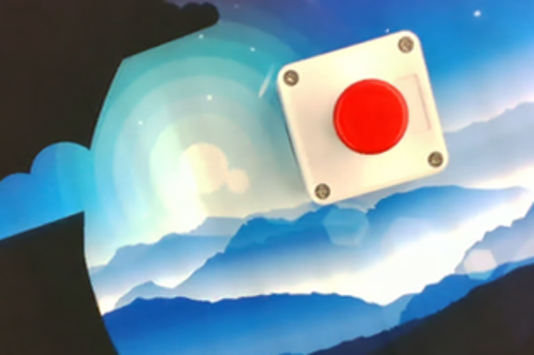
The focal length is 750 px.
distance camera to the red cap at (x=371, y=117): 33.9 centimeters
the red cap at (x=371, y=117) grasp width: 3.3 centimeters
